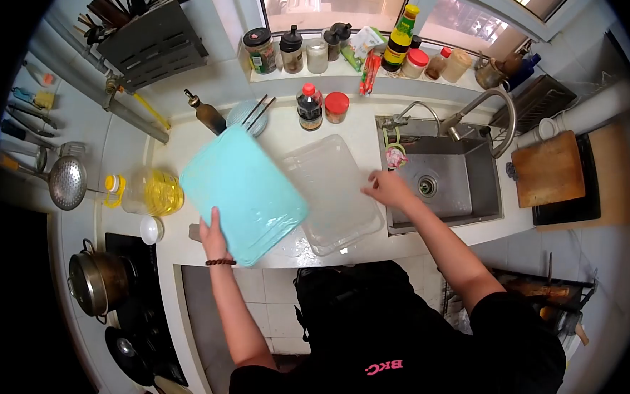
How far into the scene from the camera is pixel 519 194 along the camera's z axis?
0.707 m

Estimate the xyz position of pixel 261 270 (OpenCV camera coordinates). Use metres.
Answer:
(-0.369, 0.501, 1.419)

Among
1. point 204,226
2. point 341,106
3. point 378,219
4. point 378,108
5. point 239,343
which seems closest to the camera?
point 239,343

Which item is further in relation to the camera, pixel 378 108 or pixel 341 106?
pixel 378 108

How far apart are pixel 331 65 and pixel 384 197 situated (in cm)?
47.5

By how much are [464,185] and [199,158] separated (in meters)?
1.145

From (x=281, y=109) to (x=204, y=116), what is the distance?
302 millimetres

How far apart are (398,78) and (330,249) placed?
59.6 centimetres

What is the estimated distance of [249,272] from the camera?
1452 millimetres

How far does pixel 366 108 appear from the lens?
0.760 metres

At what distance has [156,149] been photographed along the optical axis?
78.6cm

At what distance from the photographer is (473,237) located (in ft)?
2.412

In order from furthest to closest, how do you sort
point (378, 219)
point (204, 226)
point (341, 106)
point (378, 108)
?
point (378, 108)
point (341, 106)
point (378, 219)
point (204, 226)

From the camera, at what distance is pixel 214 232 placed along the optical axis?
17.54 inches

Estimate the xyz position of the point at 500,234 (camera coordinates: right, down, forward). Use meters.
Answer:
(0.817, 0.175, 0.709)

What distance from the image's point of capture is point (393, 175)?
495mm

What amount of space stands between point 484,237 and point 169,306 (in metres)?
1.382

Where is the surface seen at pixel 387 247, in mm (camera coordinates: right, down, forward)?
(245, 173, 708)

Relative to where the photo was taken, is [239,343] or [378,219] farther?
[378,219]

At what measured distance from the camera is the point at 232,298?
40.6 cm

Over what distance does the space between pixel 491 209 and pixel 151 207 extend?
61.59 inches

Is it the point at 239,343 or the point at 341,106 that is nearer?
the point at 239,343

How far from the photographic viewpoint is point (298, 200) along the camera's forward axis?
0.480m
